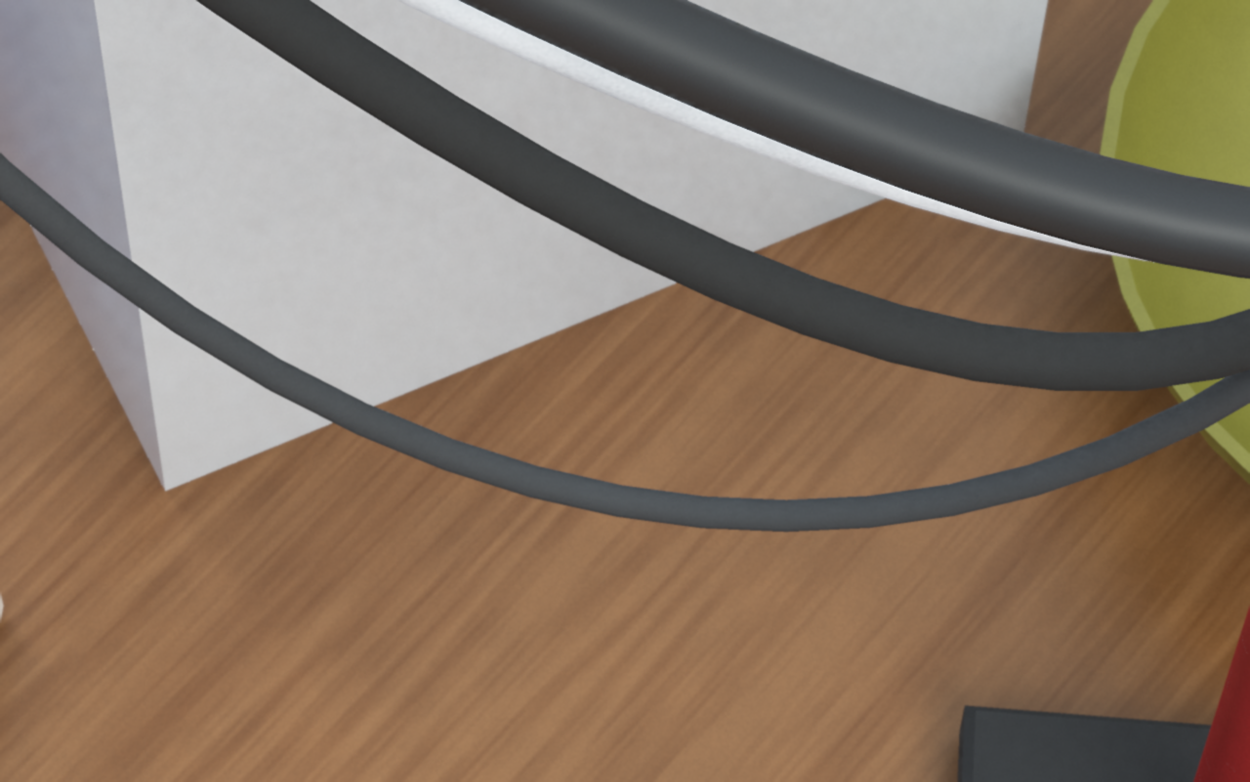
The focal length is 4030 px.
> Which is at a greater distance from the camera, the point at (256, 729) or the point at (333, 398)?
The point at (256, 729).
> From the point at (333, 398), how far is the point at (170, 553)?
roughly 18.4 cm
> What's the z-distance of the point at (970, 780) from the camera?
Somewhere near 77.2 cm.
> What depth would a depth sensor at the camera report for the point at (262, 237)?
Maybe 76.1 cm.
